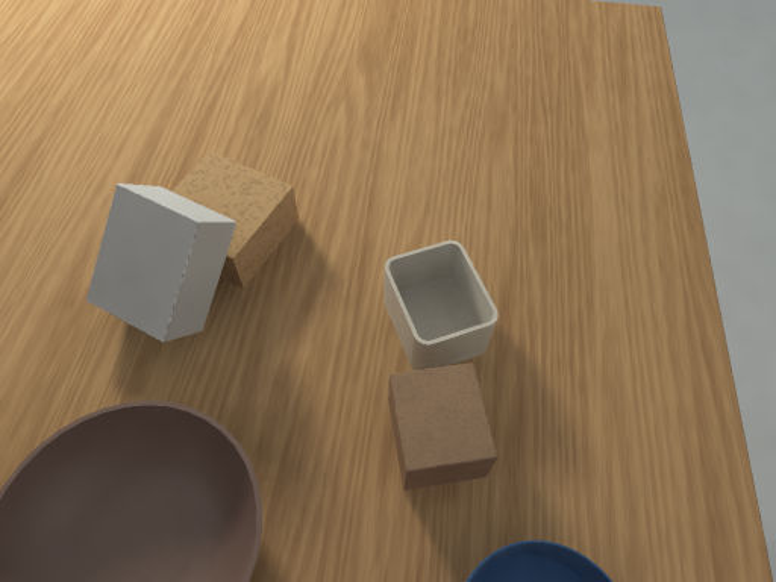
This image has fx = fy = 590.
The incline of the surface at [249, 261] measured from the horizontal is 90°.
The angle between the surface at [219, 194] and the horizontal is 0°.
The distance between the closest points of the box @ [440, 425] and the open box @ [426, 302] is 16 mm.
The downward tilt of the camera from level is 58°.
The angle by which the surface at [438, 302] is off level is 0°.
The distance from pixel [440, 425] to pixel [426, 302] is 118 mm.
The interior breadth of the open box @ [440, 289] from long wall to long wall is 54 mm.
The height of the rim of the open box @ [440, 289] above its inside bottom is 42 mm.
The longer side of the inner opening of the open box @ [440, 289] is 67 mm.
